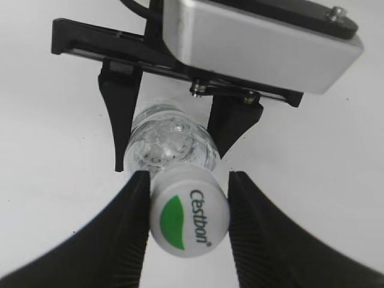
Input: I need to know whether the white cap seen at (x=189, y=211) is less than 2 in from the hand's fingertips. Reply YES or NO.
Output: YES.
